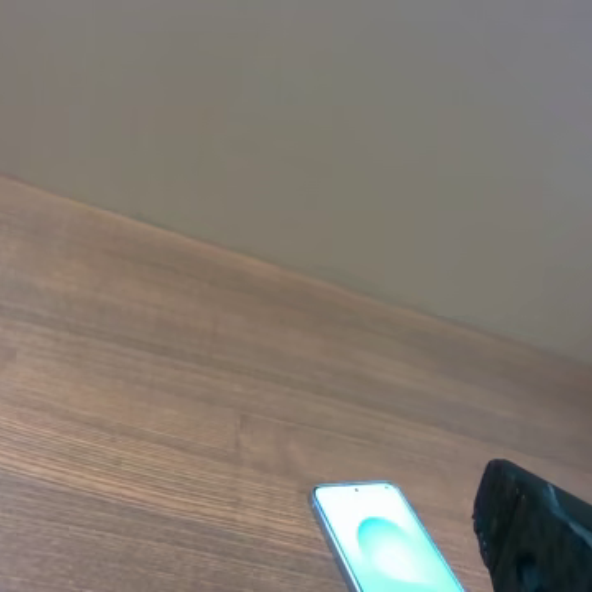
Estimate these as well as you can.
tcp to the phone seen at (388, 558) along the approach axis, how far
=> Around 14.4 centimetres forward.
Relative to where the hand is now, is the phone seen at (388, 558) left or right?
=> I'd say right.
